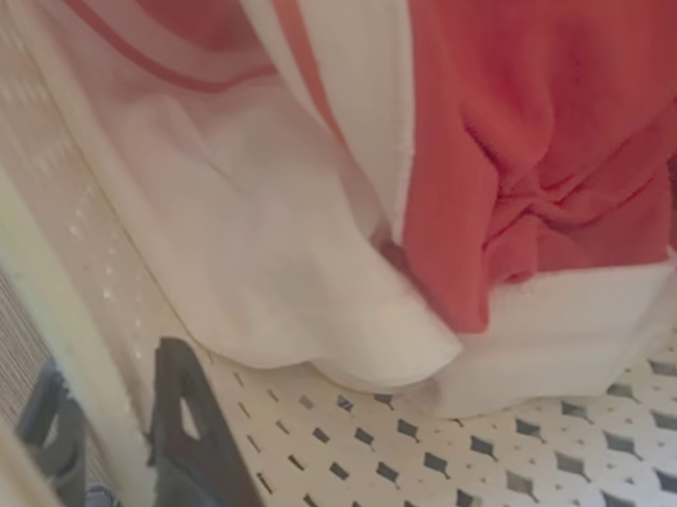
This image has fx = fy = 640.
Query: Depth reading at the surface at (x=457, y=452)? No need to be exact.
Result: 170 millimeters
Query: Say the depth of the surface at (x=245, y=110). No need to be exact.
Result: 138 millimeters
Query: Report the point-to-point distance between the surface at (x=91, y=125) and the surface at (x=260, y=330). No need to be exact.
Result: 62 millimeters
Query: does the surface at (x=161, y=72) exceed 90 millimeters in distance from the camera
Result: yes
